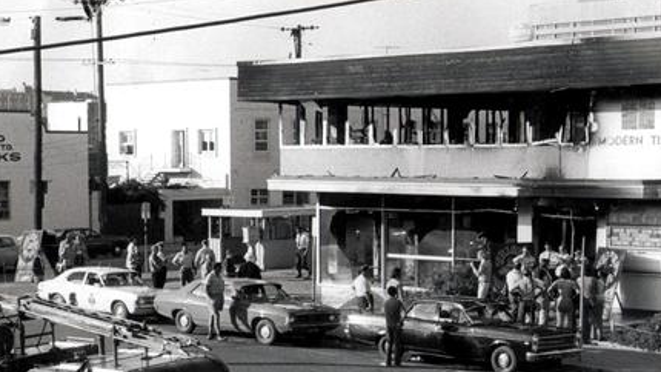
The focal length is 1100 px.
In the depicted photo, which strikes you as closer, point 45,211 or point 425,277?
point 425,277

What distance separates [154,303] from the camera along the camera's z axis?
77.4ft

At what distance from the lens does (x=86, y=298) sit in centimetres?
2490

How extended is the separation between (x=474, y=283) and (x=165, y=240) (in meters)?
27.9

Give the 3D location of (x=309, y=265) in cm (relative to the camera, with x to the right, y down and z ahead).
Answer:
(-65, 249, 3443)

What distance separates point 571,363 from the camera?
1925 cm

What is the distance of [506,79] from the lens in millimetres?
24430

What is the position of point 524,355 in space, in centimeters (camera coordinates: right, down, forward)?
(319, 278, 1781)

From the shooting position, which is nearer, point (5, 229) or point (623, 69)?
point (623, 69)

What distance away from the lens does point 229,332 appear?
73.9 ft

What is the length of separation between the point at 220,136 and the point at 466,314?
32900 millimetres

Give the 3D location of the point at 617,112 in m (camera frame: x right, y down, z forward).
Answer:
(6.21, -1.58, 23.58)

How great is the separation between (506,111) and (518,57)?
227 centimetres

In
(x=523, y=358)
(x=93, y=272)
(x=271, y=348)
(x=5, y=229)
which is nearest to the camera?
(x=523, y=358)

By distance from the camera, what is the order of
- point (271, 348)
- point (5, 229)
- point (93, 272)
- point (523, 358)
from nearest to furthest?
point (523, 358) → point (271, 348) → point (93, 272) → point (5, 229)

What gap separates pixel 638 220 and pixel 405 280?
239 inches

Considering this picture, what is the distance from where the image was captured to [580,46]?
23.2 meters

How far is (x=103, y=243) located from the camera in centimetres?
4268

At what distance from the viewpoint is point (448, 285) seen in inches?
951

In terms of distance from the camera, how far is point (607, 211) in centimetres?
2346

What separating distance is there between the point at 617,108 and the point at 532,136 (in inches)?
82.7

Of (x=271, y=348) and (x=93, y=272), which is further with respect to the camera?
(x=93, y=272)

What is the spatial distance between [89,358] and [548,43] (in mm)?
14767
